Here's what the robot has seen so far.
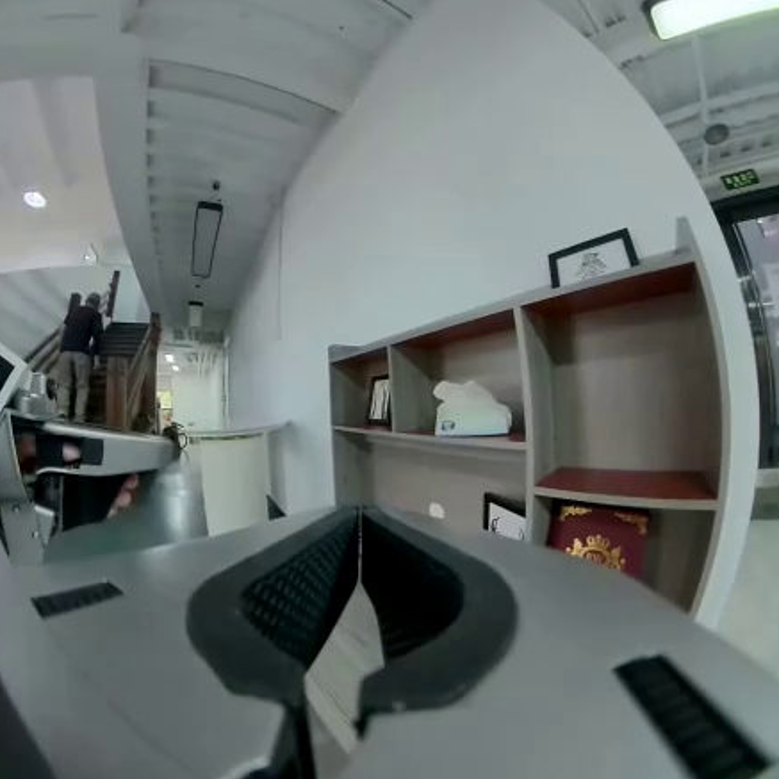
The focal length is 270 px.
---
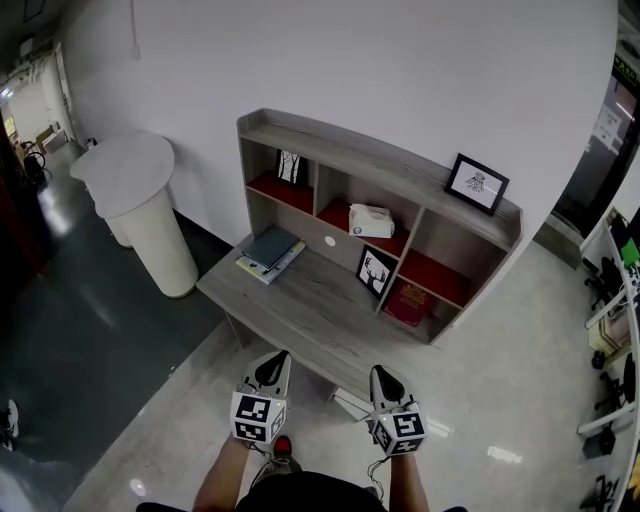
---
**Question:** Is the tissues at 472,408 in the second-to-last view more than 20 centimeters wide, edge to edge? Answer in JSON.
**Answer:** {"value": false}

